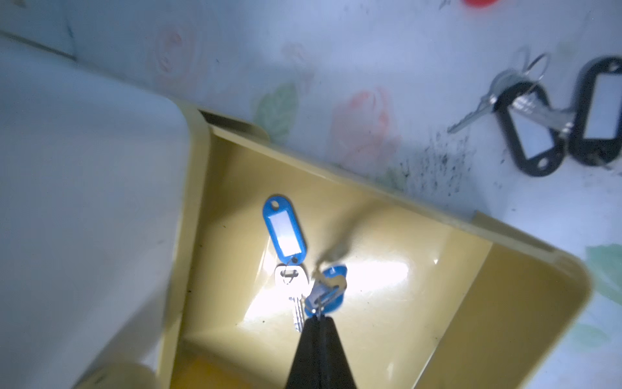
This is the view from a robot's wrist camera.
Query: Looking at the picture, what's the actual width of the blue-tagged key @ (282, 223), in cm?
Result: 2.2 cm
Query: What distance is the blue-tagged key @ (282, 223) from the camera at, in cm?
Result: 15.4 cm
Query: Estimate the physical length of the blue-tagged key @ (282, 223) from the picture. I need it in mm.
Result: 49 mm
